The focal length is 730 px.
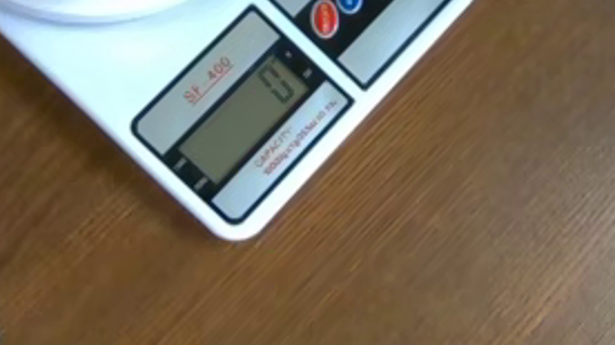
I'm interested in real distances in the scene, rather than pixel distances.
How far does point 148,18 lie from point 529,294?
186 mm

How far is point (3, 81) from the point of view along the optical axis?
11.65 inches

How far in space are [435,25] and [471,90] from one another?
0.033 m

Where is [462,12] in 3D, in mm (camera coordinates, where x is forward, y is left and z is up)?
(310, -68, 70)

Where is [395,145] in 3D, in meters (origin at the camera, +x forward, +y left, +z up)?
(0.299, -0.037, 0.011)

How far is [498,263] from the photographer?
29.2cm

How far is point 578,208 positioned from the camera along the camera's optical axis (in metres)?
0.298

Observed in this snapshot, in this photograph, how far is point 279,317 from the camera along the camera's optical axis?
285 mm

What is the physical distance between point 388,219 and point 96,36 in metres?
0.134

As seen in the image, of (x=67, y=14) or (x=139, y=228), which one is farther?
(x=139, y=228)

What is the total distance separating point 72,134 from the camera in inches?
11.55

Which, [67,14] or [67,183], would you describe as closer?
[67,14]

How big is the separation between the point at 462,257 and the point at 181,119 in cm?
12.4

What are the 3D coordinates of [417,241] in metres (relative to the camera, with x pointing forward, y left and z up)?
(0.292, -0.045, -0.028)

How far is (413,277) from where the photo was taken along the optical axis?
290 millimetres

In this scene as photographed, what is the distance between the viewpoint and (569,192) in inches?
11.76

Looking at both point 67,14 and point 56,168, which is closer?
point 67,14

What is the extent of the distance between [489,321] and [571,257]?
0.044m

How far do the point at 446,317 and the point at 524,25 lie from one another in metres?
0.130

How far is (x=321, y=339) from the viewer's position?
285 mm

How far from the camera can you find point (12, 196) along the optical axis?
0.288 m
